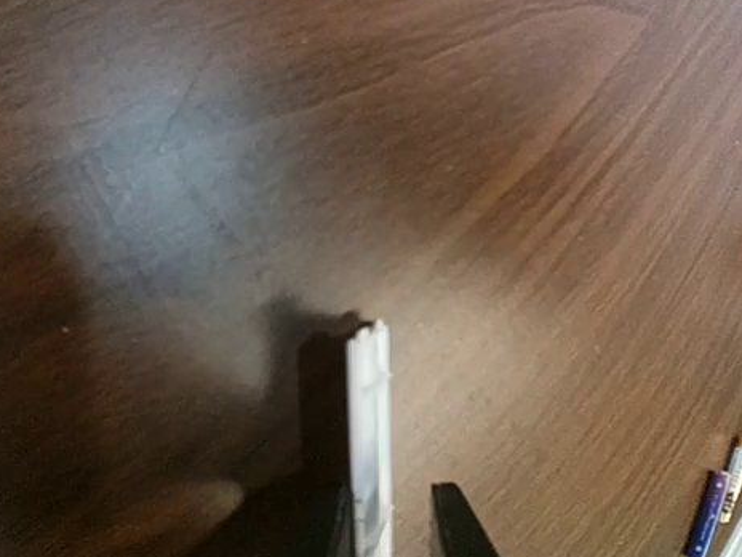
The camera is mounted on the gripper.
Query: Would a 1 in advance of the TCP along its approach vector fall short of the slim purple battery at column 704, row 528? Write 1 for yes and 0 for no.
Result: 1
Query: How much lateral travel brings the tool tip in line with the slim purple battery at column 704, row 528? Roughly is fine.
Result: 6 in to the right.
